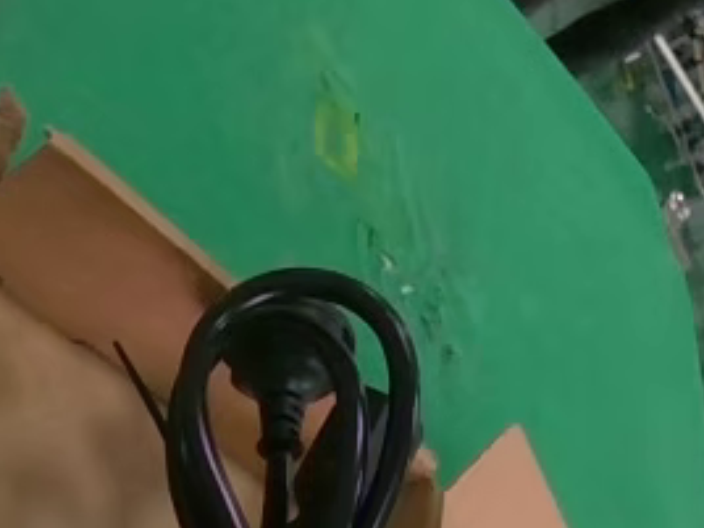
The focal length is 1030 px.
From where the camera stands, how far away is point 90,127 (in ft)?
1.181

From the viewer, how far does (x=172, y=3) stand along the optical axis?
43.4 centimetres

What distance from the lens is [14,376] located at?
281mm

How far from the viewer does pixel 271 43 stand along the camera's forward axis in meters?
0.489

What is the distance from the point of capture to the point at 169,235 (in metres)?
0.276

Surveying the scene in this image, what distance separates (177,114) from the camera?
407 mm

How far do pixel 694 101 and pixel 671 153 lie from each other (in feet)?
0.696

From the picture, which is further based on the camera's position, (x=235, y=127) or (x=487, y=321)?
(x=487, y=321)

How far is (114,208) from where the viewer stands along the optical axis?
267mm

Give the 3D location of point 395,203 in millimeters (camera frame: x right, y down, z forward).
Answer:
(20, -29, 522)

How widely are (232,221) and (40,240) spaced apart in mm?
137

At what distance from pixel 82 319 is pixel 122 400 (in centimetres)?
3.1

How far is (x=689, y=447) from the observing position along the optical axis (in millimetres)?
718

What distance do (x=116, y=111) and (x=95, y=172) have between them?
12.1 centimetres

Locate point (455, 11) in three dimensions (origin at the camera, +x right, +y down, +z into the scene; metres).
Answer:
(0.063, -0.159, 0.693)

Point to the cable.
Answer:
[287, 424]

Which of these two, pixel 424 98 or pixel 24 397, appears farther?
pixel 424 98

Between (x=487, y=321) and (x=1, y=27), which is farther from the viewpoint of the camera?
(x=487, y=321)
